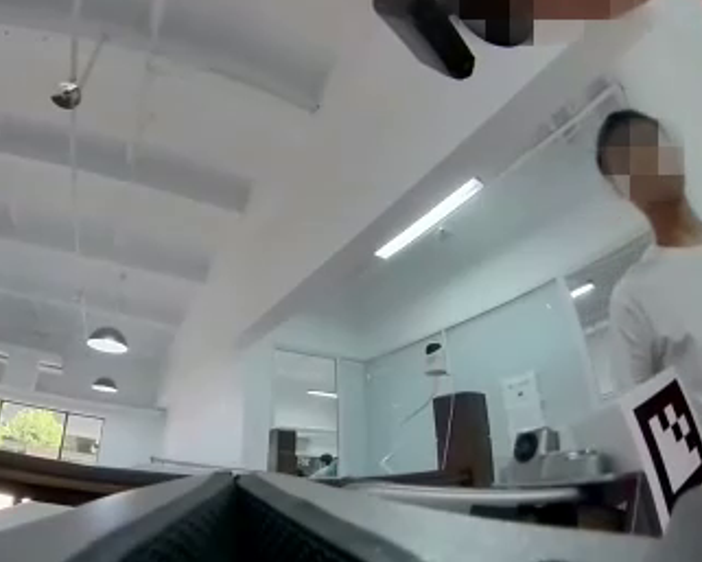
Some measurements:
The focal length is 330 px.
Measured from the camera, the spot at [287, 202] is 9.0 feet away.
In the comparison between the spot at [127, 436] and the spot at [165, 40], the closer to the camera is the spot at [165, 40].
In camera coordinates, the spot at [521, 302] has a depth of 10.3 feet.
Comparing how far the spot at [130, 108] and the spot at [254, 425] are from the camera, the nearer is the spot at [130, 108].
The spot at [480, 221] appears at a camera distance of 11.1 feet.
